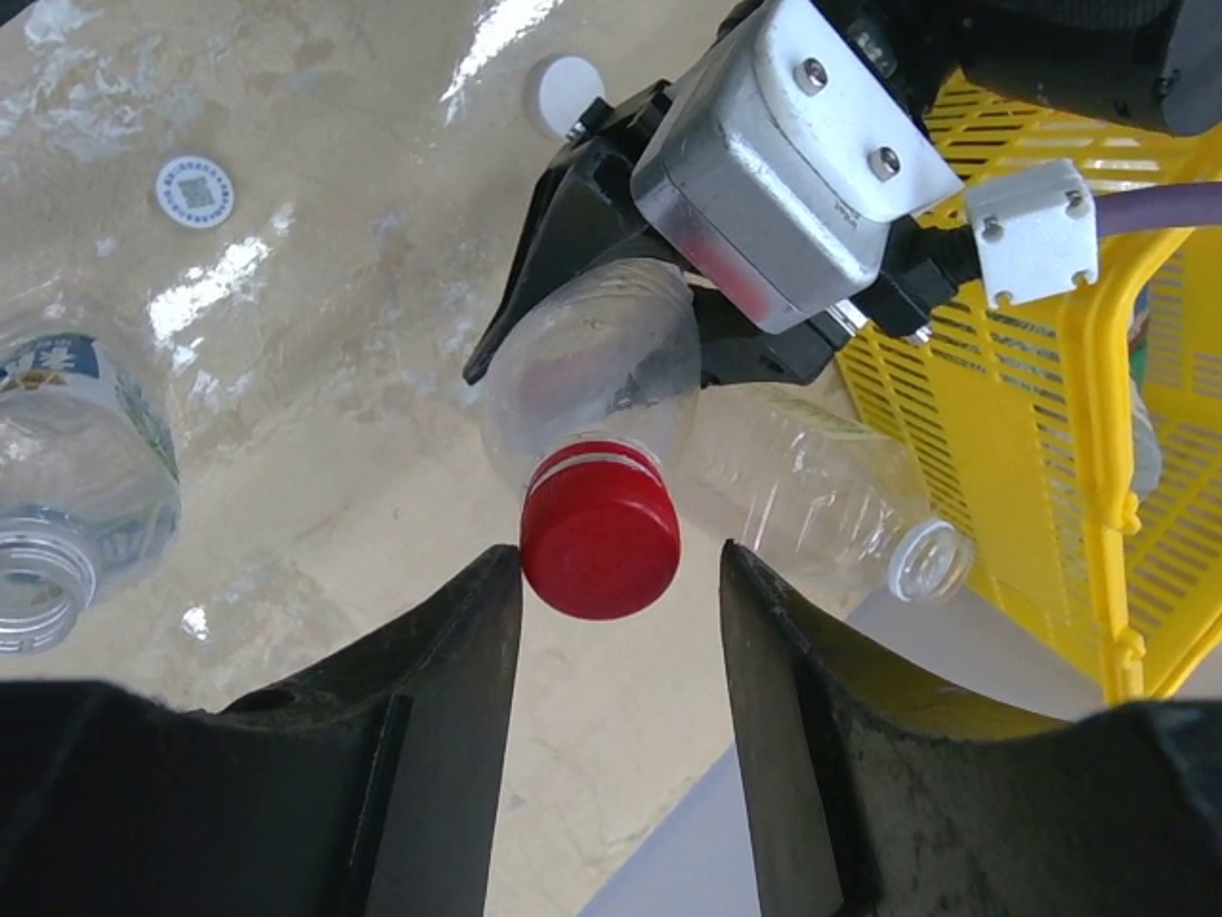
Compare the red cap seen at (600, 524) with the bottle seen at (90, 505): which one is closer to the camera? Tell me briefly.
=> Should be the red cap.
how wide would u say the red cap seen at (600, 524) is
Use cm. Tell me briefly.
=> Somewhere near 3.0 cm.
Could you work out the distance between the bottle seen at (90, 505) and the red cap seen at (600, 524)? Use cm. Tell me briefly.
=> Around 15.6 cm, point to point.
